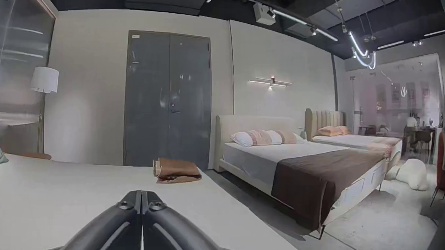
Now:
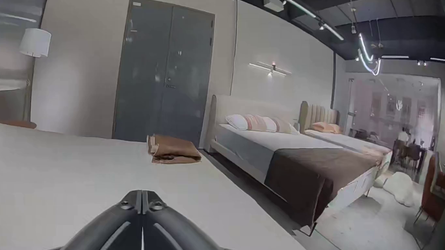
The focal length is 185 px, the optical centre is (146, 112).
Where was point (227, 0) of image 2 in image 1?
[220, 22]
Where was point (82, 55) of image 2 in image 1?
[89, 88]
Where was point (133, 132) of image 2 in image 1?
[143, 159]
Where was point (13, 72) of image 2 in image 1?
[26, 107]
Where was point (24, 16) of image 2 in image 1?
[32, 53]
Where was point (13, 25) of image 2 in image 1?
[22, 61]
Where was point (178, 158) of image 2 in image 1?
[180, 178]
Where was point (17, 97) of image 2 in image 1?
[30, 131]
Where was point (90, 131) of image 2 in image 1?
[102, 160]
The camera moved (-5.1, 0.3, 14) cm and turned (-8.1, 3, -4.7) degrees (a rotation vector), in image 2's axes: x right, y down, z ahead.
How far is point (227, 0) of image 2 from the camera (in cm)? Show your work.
Match in image 1: (220, 22)
Lens distortion: too large to triangulate
Depth by eye: about 272.9 cm
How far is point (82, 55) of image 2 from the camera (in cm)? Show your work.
Match in image 1: (89, 88)
Lens distortion: too large to triangulate
Depth by eye: about 260.9 cm
